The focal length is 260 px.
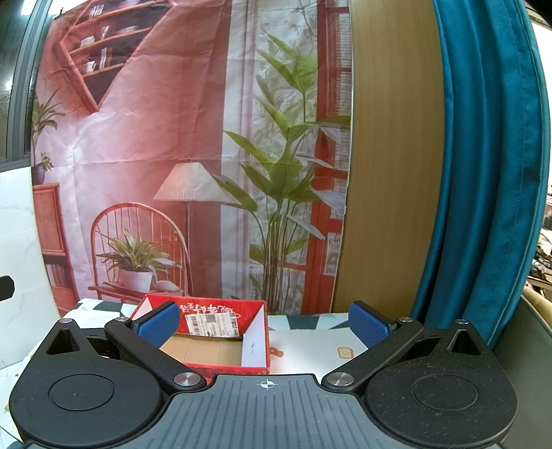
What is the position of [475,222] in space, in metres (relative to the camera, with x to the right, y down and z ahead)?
(0.378, -0.011, 0.387)

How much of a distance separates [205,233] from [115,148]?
436 millimetres

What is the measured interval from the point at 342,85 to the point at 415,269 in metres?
0.607

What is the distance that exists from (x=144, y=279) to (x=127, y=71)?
0.748 metres

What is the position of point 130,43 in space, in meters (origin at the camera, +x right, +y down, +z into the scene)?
(-0.485, -0.638, 0.628)

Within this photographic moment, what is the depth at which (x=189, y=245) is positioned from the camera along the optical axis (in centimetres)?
83.2

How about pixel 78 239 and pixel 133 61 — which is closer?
pixel 133 61

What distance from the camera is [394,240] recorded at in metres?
0.738

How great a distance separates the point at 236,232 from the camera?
0.826m

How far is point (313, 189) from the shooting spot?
31.31 inches

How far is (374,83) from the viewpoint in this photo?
2.216 ft

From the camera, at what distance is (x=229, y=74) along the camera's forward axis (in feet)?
2.283

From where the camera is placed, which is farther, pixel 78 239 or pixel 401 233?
pixel 78 239

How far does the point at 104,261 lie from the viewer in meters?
0.832

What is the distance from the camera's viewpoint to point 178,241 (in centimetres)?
82.7

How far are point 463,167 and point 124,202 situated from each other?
0.970 meters

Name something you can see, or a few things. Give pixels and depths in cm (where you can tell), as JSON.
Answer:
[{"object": "teal curtain", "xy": [485, 172]}, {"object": "wooden panel", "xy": [391, 172], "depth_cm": 70.9}]

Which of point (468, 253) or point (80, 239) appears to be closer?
point (468, 253)
